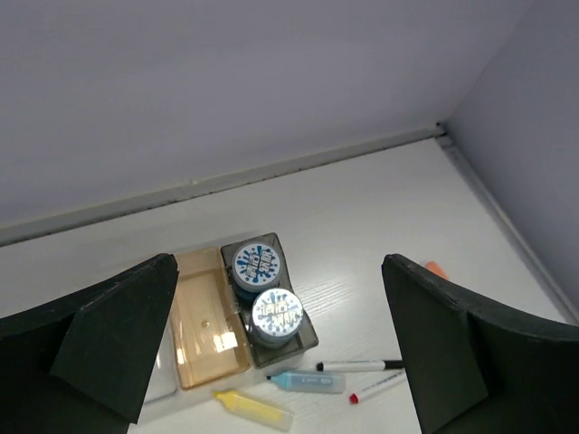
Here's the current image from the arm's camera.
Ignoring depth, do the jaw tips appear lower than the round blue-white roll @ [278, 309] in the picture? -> no
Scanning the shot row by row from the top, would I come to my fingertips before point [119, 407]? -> yes
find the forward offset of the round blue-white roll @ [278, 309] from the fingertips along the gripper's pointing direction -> 0.107 meters
